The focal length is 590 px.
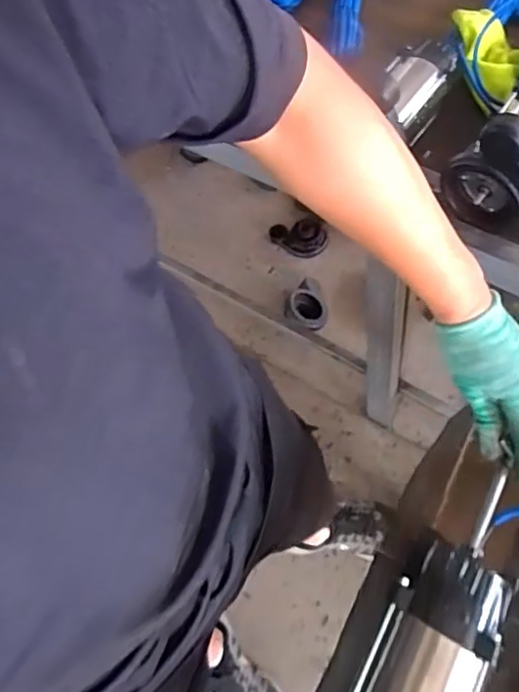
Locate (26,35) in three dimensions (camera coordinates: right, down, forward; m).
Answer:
(-0.086, -0.118, 0.218)

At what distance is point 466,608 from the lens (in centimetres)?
45.9

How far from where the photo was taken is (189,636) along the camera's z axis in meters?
0.479

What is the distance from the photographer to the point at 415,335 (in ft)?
4.819

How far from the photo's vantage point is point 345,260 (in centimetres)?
161.6

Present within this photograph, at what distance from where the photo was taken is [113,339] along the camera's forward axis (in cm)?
28.6

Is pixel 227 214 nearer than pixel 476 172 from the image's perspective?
No

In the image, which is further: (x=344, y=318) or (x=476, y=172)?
(x=344, y=318)

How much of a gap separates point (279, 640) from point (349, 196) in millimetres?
1103

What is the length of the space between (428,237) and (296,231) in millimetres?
1258

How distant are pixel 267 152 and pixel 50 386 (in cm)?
22.7

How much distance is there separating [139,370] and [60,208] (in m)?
0.092

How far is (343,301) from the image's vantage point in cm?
161.0

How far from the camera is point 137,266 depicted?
30.0cm

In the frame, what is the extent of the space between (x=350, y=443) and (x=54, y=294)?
4.031 ft

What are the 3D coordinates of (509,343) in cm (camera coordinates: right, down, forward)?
(21.2, -0.3, 47.5)

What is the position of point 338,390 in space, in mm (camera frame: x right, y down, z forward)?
(201, 96, 1459)

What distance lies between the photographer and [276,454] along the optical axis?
0.591 metres

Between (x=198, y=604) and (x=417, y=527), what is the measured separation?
21.7 centimetres

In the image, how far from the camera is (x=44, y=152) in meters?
0.242
